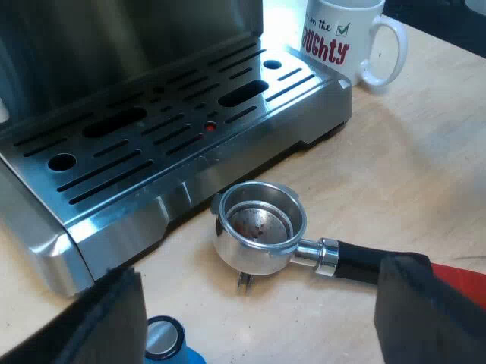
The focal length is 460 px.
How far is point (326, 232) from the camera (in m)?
0.38
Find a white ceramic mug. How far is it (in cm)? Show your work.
Pixel: (339, 26)
Endpoints: (301, 43), (407, 43)
Apparent size = 407 - 301 = 106 px
Physical size ≈ 11.5 cm
Depth = focal length * physical size / apparent size = 460 * 11.5 / 106 = 49.9 cm
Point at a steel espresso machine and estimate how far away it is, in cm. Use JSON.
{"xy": [142, 105], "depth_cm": 39.1}
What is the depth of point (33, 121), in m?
0.36
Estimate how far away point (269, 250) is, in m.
0.28
